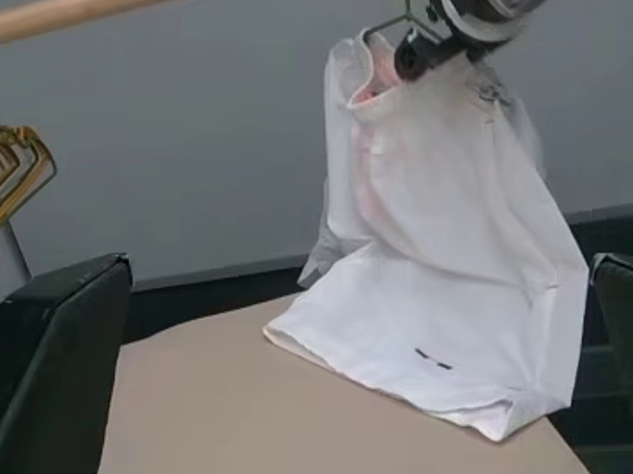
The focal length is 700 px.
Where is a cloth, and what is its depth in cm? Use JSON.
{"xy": [446, 299], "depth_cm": 58.7}
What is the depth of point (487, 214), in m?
0.58
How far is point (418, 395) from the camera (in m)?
0.48
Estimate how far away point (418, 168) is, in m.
0.61
